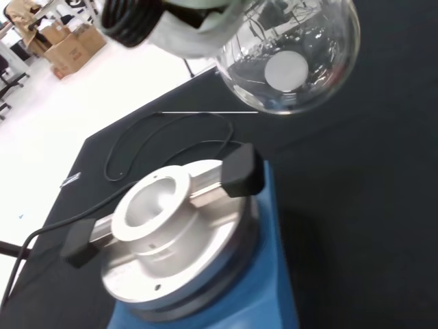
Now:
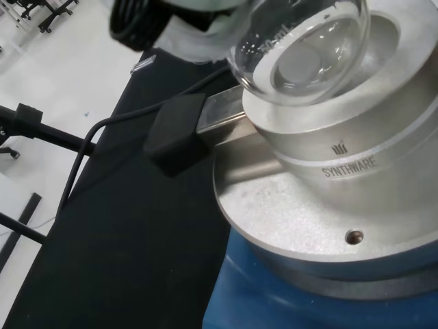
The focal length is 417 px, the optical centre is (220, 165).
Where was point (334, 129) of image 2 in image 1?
[146, 237]
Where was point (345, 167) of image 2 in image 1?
[157, 254]
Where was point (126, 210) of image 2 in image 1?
[56, 299]
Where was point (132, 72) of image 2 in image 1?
[61, 186]
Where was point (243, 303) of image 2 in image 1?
out of view
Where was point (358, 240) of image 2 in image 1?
[159, 288]
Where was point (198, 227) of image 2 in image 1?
[107, 304]
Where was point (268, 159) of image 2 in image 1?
[128, 253]
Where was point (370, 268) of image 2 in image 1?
[165, 300]
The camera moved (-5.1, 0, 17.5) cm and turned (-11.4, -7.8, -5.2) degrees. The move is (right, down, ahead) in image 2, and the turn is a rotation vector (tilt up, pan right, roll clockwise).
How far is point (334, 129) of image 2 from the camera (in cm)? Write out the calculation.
Same point in image 1: (146, 237)
Lens distortion: small
Without the rotation = (146, 237) rotated by (11.4, 7.8, 5.2) degrees = (202, 149)
Parallax in x = 202 − 334 = -132 px
Pixels from centre = 202 − 220 = -18 px
Depth = (focal length × move right − pixels from centre × move ahead) ÷ parallax = (417 × (-5.1) − (-18) × 17.5) ÷ (-132) = (-2126.7 − (-315)) ÷ (-132) = -1811.7 ÷ (-132) = 13.7 cm
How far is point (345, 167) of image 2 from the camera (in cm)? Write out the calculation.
Same point in image 1: (157, 254)
Lens distortion: small
Without the rotation = (157, 254) rotated by (11.4, 7.8, 5.2) degrees = (211, 166)
Parallax in x = 211 − 345 = -134 px
Pixels from centre = 211 − 220 = -9 px
Depth = (focal length × move right − pixels from centre × move ahead) ÷ parallax = (417 × (-5.1) − (-9) × 17.5) ÷ (-134) = (-2126.7 − (-157.5)) ÷ (-134) = -1969.2 ÷ (-134) = 14.7 cm
